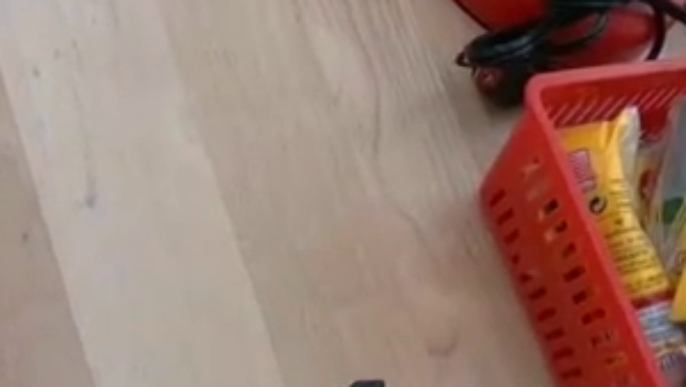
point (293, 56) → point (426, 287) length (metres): 0.09
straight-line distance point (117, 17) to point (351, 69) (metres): 0.07
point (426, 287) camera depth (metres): 0.24
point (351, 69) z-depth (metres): 0.26
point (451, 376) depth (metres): 0.23
